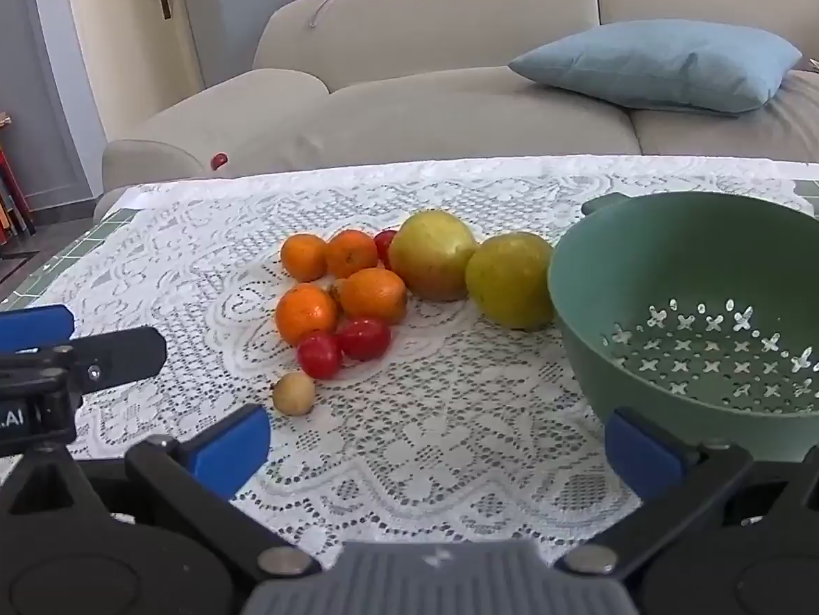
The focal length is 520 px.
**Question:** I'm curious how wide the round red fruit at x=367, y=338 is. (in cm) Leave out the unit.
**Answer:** 3.5

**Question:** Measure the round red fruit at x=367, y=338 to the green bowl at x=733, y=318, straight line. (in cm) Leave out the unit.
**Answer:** 24.9

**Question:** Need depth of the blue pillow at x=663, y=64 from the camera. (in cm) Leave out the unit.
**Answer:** 68.8

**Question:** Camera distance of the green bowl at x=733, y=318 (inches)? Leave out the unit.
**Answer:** 12.4

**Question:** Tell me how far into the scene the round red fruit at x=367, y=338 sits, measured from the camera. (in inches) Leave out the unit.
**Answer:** 13.2

